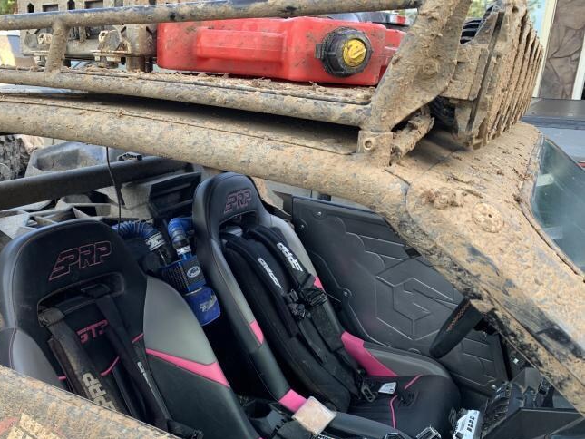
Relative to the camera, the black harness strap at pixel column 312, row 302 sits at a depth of 2.32 metres.
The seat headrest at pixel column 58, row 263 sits 1.91 metres from the camera.
